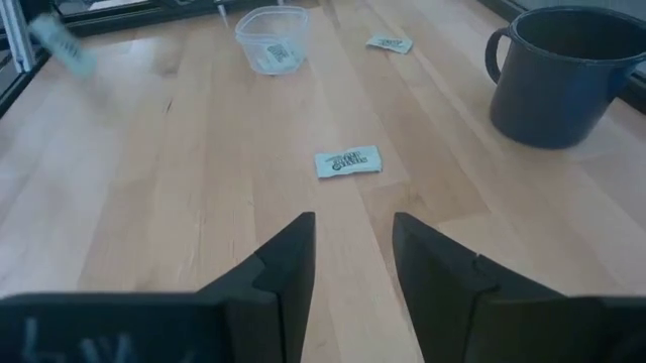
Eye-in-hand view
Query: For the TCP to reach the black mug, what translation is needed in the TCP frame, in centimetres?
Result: It's 23 cm right, 6 cm up and 23 cm forward.
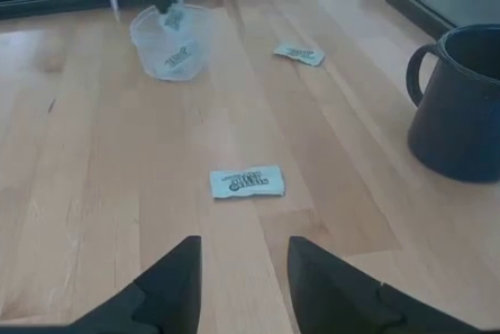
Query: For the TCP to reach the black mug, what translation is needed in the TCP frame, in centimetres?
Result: It's 18 cm right, 3 cm up and 16 cm forward.
